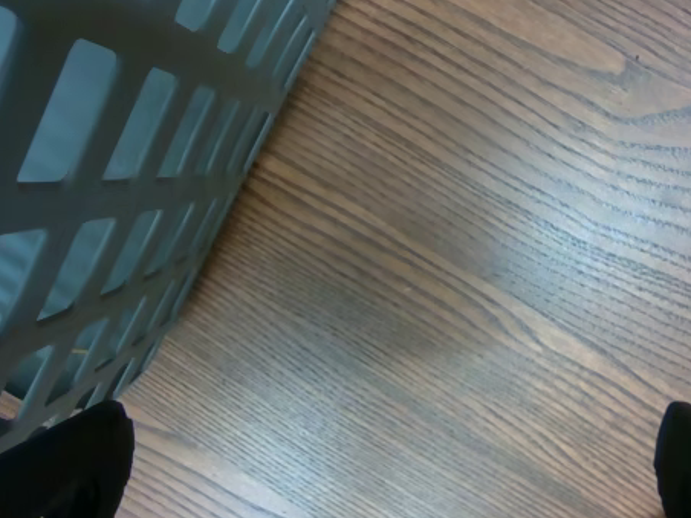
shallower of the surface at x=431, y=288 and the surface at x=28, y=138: the surface at x=28, y=138
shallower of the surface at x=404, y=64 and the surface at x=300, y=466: the surface at x=404, y=64
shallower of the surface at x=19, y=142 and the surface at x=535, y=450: the surface at x=19, y=142
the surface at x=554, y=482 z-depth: 0.249 m
